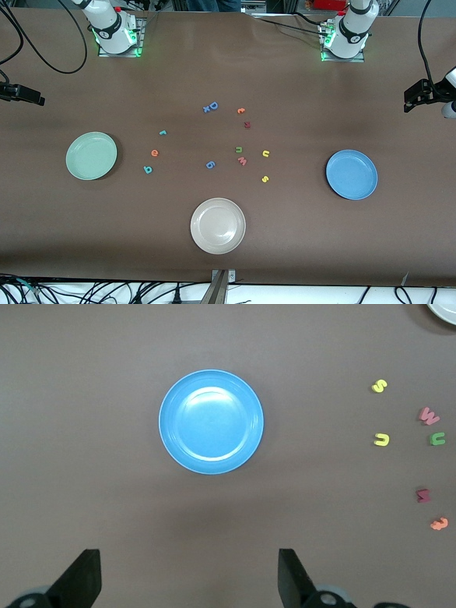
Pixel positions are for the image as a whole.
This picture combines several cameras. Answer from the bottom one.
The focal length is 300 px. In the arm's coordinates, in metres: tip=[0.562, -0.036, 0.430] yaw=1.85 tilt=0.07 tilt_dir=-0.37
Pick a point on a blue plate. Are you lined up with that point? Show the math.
Blue plate: pixel (211, 422)
Going straight down, the gripper lands at: (213, 442)
Error right in the picture ≈ -0.004 m
Error up in the picture ≈ 0.038 m
Picture right, in the arm's axes = (cos(yaw), sin(yaw)) = (cos(1.85), sin(1.85)) = (-0.276, 0.961)
Picture up, in the arm's axes = (-sin(yaw), cos(yaw)) = (-0.961, -0.276)
Move = error right · picture right + error up · picture up = -0.004 · (-0.276, 0.961) + 0.038 · (-0.961, -0.276) = (-0.035, -0.014) m
Target = tip + move = (0.562, -0.036) + (-0.035, -0.014) = (0.527, -0.050) m
Distance to move = √((-0.035)² + (-0.014)²) = 0.038 m
Lined up (within 0.02 m)? 0.038 ≥ 0.02, so no
